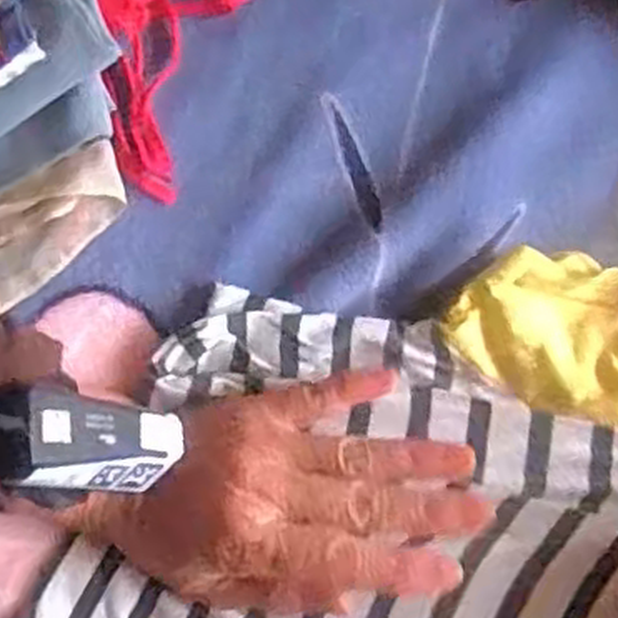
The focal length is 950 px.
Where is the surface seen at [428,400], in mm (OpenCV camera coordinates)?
(51, 39, 406)

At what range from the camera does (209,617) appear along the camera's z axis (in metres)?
0.40

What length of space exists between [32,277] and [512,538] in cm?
23.0

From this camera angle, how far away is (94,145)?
1.301 feet

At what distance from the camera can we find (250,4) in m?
0.41

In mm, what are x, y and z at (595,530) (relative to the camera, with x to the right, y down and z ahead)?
(117, 90, 393)

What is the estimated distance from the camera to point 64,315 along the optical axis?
1.369 ft

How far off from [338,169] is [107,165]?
0.10 meters

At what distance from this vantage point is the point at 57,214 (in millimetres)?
394

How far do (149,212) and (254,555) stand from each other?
0.503ft

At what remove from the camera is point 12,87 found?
14.73 inches

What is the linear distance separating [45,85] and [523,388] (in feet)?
0.76

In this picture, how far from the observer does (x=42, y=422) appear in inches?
12.75

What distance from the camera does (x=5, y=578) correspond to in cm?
40.3

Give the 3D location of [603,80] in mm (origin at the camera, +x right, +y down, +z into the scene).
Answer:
(130, -100, 412)

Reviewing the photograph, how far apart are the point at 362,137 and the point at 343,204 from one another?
0.03m

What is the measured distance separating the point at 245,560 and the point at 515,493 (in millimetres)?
116

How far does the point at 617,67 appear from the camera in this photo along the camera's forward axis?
16.23 inches
